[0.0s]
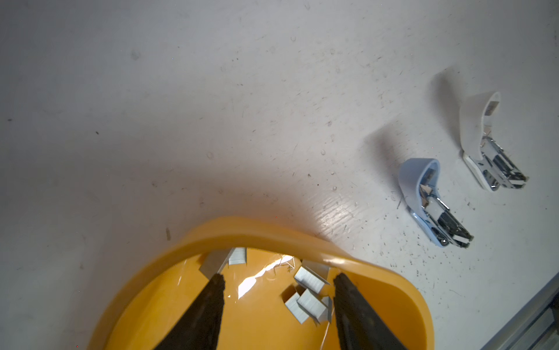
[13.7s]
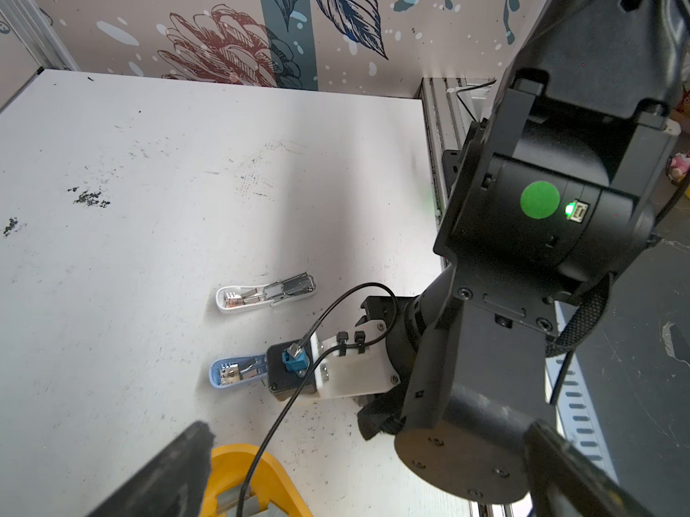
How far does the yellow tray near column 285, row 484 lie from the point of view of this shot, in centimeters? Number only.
24.1
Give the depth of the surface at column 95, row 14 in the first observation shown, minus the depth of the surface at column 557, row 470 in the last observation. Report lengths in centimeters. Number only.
3.5
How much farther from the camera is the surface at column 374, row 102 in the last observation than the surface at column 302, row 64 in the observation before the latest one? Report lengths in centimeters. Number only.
45.1
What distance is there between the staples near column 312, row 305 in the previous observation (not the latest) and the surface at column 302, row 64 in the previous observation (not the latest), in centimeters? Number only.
16.9
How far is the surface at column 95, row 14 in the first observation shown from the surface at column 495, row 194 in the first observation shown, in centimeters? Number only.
36.2
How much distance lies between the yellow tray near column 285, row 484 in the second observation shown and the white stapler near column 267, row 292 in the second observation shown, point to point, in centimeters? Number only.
18.7
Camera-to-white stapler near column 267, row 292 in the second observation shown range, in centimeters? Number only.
37.9
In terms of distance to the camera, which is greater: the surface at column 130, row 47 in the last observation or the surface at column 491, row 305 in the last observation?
surface at column 130, row 47 in the last observation
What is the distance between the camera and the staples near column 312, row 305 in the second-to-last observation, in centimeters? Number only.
15.2
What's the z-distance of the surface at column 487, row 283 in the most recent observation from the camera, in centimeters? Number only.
14.7
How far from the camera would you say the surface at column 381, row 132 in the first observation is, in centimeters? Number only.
16.3
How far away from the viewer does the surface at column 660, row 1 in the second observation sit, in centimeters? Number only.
10.7
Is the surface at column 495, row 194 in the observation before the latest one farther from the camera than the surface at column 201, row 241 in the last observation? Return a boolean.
False
